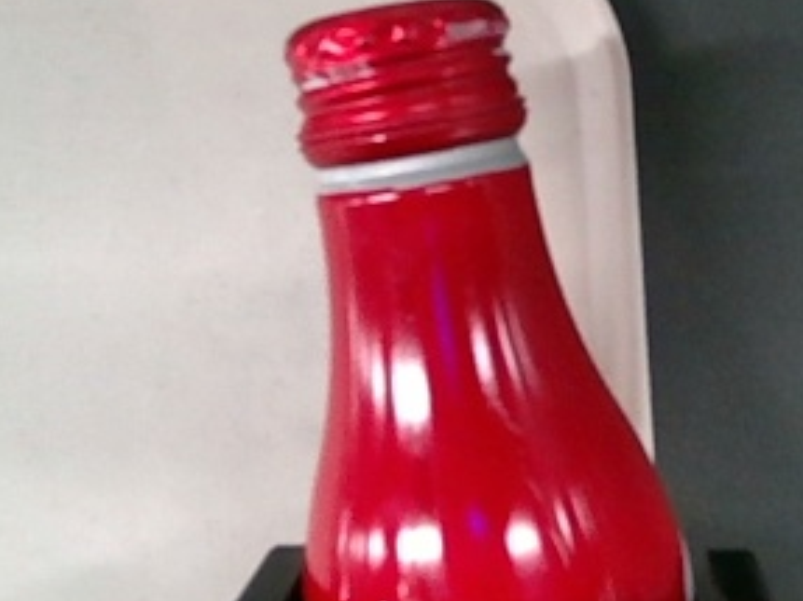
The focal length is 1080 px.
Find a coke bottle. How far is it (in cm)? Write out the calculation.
Pixel: (493, 549)
Edges: (321, 465), (639, 441)
Apparent size = √((639 − 321)² + (465 − 441)²) = 319 px
True size ≈ 3.8 cm
Depth = focal length × true size / apparent size = 1080 × 3.8 / 319 = 12.9 cm
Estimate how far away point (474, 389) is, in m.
0.12
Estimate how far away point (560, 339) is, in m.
0.13
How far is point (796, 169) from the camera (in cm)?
18.5
